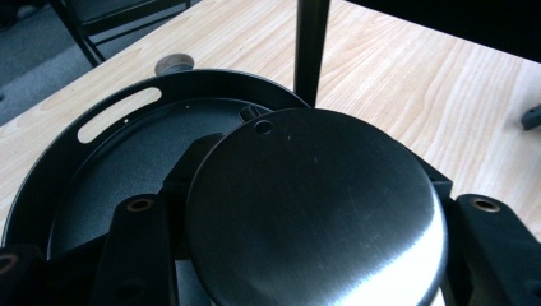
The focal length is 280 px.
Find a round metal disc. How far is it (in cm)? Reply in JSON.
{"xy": [317, 226], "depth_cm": 6.6}
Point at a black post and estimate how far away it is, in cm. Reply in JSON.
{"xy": [309, 41], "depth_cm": 19.4}
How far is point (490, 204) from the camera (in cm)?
7.3
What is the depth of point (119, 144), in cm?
27.7
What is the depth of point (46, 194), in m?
0.230
